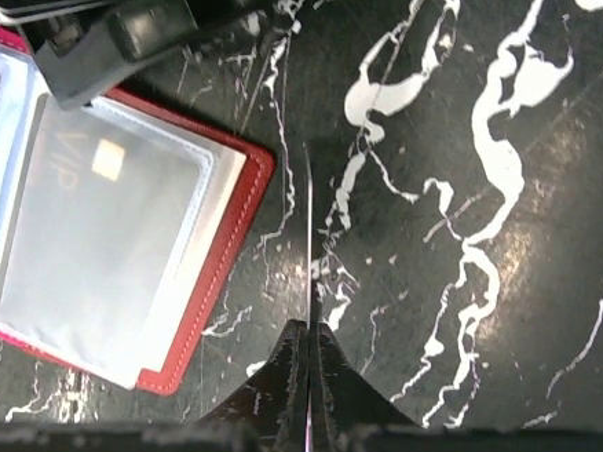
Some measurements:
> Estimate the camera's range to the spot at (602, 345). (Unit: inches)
7.7
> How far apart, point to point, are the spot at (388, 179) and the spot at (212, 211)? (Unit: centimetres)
5.8
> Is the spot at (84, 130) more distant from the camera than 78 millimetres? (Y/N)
Y
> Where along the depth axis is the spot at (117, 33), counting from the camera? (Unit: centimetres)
9.4
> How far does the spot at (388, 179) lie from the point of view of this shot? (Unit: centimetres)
17.9
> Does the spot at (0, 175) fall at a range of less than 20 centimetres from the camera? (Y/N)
Y
